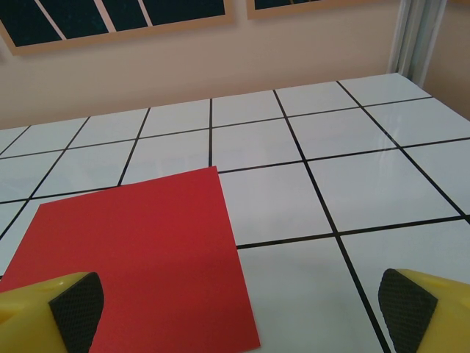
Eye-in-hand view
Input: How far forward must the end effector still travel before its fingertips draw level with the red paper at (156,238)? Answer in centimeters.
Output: 13.0 centimeters
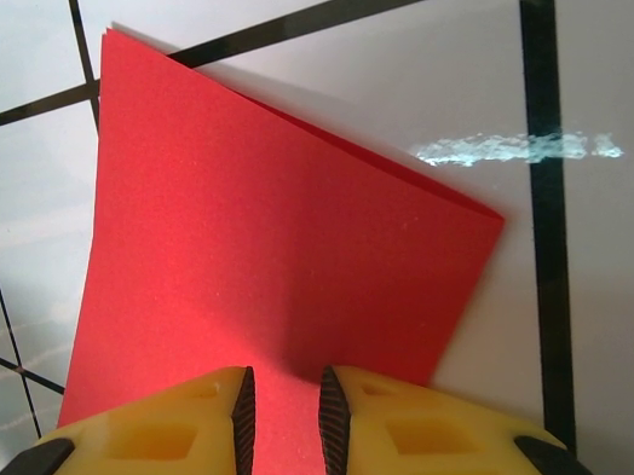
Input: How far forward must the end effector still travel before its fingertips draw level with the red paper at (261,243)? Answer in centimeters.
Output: 1.3 centimeters
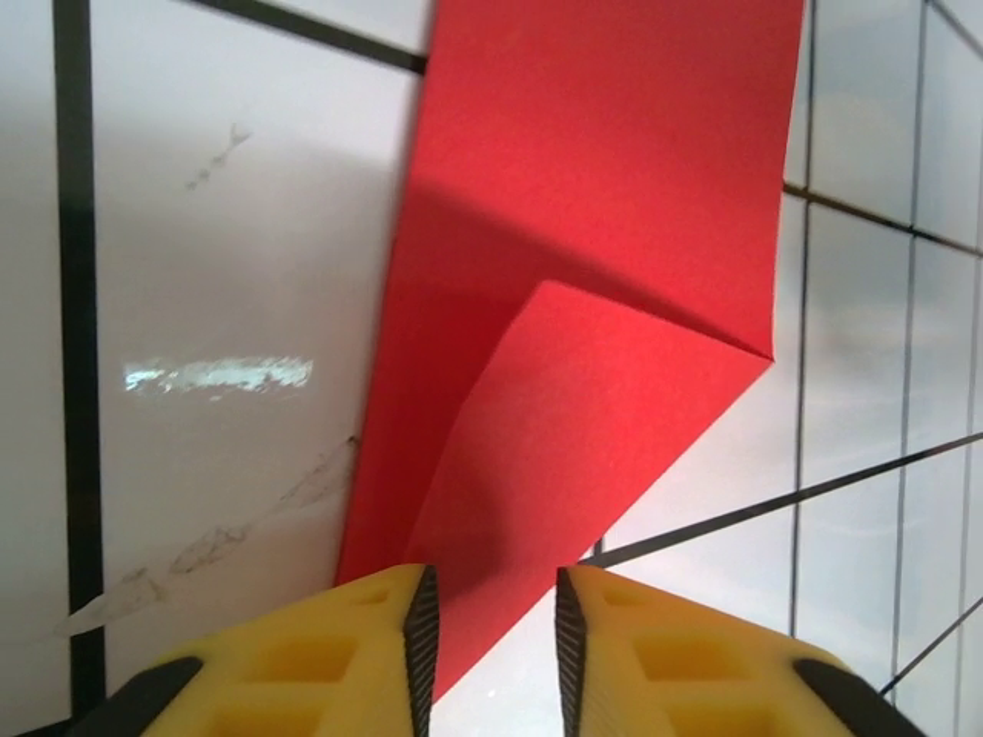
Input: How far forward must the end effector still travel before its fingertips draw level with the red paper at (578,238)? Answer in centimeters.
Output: 5.8 centimeters
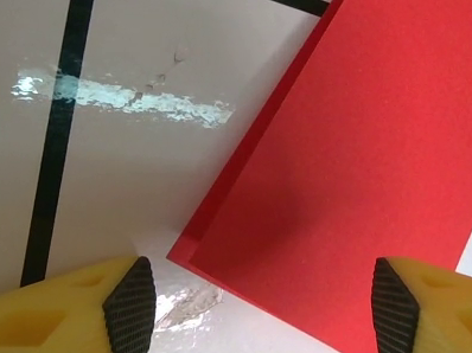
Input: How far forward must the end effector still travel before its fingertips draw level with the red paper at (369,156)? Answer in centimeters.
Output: 3.8 centimeters
